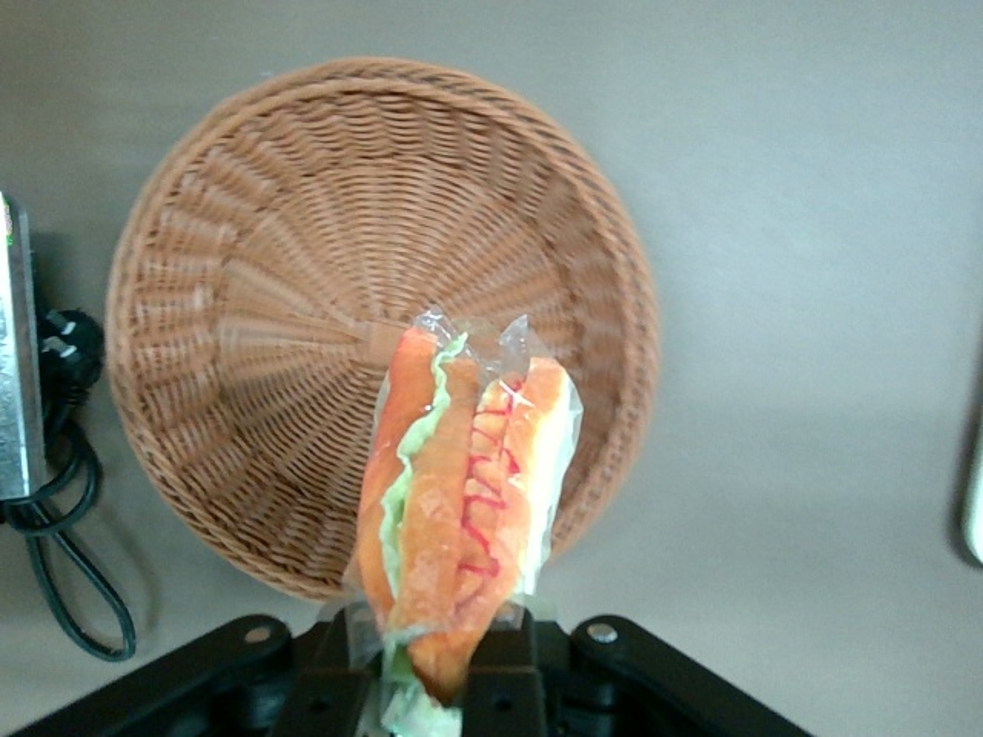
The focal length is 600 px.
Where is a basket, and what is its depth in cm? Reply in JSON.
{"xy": [349, 195], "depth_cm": 34.0}
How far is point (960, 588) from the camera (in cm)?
38.9
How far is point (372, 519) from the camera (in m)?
0.120
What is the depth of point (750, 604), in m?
0.391
